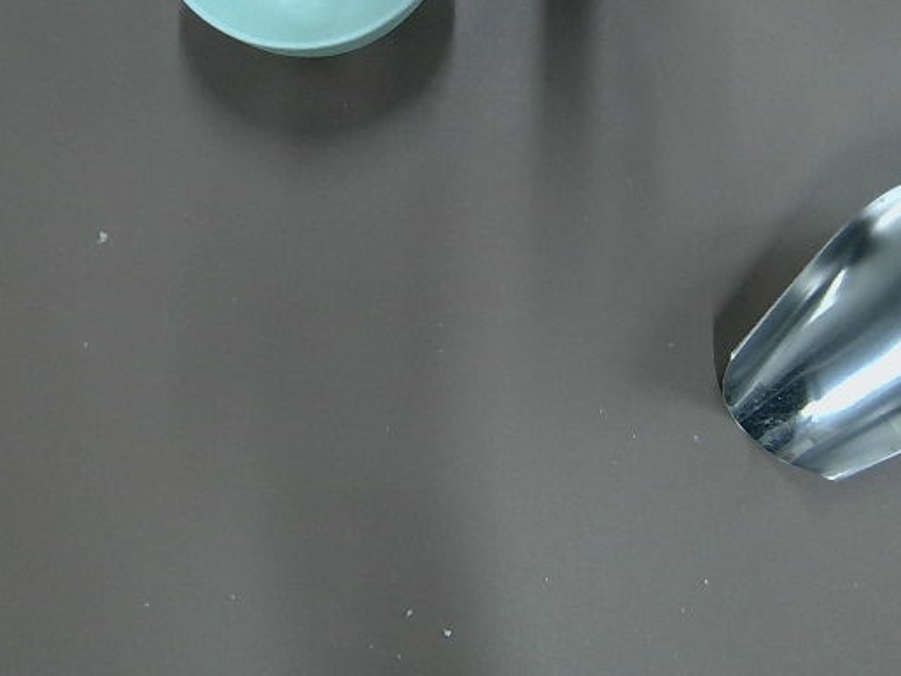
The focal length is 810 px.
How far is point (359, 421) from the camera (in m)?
0.378
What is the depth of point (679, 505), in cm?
36.4
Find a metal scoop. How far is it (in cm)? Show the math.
Location: (852, 373)
Opposite edges: (848, 221), (848, 475)
Span in pixels = 475 - 221 = 254 px
Actual span ≈ 10.7 cm
Distance from the camera = focal length × actual span / span in pixels = 810 × 10.7 / 254 = 34.1 cm
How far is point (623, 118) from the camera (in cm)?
38.2
